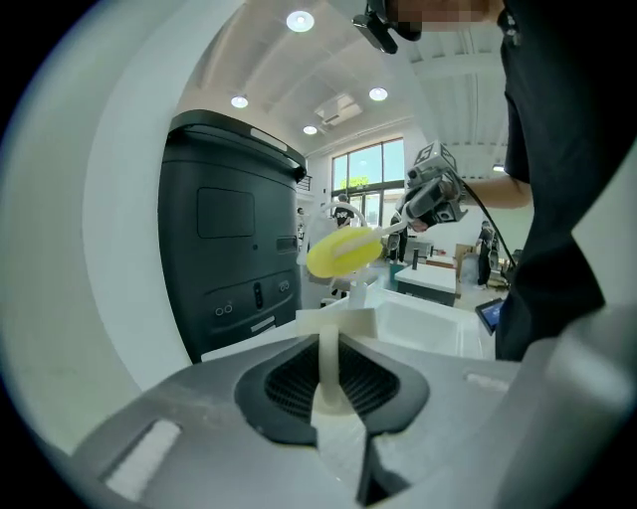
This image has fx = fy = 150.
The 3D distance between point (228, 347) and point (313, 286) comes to 922 millimeters.
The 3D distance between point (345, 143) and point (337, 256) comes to 6816 millimeters.
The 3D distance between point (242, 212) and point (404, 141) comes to 5798 millimeters.
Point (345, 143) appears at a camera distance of 5079 millimeters.
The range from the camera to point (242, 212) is 366 millimeters.
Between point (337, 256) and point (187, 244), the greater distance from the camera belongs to point (187, 244).
